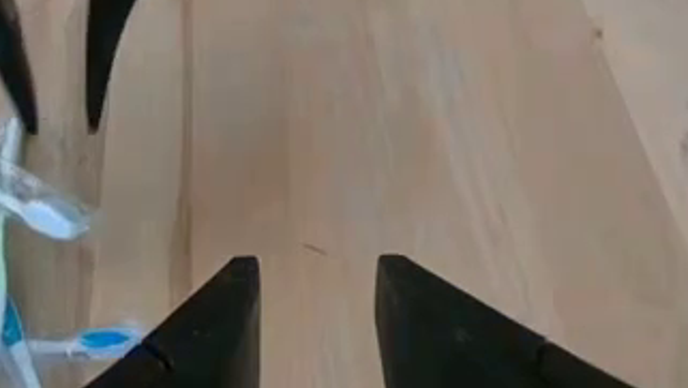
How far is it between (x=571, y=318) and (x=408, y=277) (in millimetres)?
177

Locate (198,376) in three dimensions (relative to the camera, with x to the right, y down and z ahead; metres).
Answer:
(-0.014, 0.017, 0.066)

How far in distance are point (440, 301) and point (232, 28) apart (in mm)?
297

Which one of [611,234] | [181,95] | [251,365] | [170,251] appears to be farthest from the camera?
[181,95]

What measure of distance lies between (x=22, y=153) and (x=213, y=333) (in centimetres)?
31.3

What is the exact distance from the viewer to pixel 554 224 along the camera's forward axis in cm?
27.5

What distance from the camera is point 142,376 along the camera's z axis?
0.213 ft

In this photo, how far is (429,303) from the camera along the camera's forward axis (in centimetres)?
8.9

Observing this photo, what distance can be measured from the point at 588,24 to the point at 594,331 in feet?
0.453

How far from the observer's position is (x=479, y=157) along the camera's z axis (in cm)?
29.5

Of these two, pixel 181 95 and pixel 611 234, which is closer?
pixel 611 234

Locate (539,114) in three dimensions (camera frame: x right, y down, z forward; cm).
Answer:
(7.9, -3.3, 29.9)

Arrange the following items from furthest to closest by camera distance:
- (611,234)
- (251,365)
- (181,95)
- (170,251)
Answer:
(181,95), (170,251), (611,234), (251,365)

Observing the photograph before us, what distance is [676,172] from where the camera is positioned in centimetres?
27.6

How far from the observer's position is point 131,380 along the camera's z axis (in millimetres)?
64

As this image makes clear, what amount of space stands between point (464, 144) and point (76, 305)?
0.597 ft

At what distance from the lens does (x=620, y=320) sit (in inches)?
10.00

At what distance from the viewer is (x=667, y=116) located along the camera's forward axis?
11.33 inches

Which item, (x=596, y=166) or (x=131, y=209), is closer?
(x=596, y=166)

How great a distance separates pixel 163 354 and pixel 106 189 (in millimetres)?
272

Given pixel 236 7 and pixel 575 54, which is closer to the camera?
pixel 575 54

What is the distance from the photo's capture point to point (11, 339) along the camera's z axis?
0.285 meters

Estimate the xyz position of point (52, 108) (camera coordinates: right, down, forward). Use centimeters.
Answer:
(-15.9, -4.6, 35.8)
